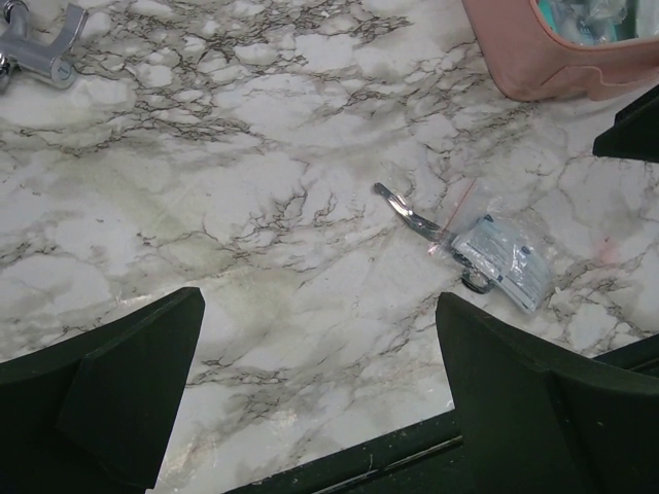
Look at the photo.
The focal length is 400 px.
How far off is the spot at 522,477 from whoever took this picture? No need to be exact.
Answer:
82 mm
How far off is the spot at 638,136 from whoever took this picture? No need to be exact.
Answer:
250 mm
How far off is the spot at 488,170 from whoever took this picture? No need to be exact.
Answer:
404 mm
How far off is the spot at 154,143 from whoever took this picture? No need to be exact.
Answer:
351 mm
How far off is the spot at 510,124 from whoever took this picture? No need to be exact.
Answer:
418 mm
